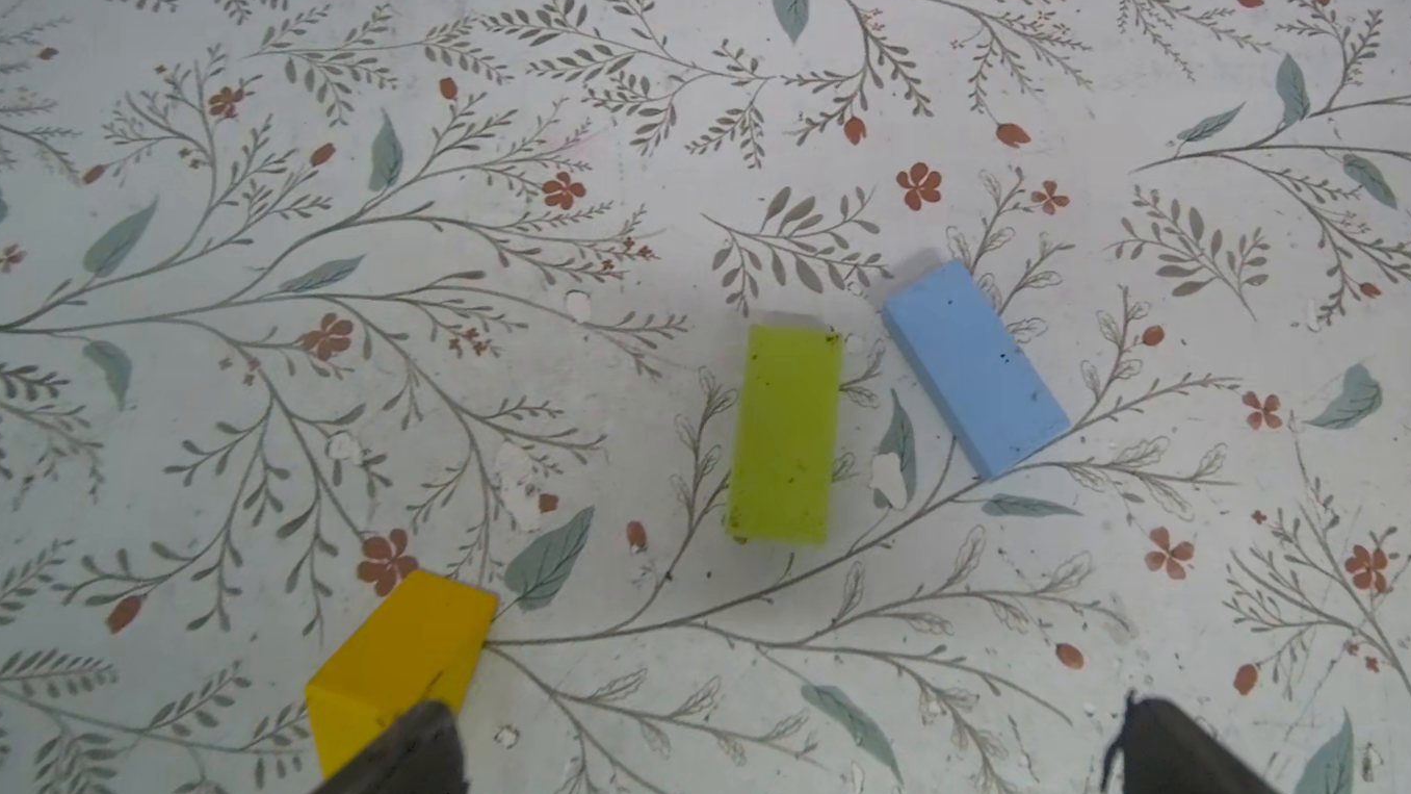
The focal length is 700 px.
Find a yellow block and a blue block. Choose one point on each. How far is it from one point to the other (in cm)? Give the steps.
Yellow block: pixel (401, 664), depth ≈ 18.8 cm
Blue block: pixel (973, 367), depth ≈ 21.5 cm
Offset across the image ≈ 17.5 cm
Depth offset = 21.5 − 18.8 = 2.7 cm
Straight-line distance = √(offset across the image² + depth offset²) = √(17.5² + 2.7²) = 17.7 cm
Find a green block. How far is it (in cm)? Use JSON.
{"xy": [786, 438], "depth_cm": 21.0}
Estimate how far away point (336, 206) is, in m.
0.25
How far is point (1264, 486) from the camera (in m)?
0.22
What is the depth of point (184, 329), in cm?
24.1
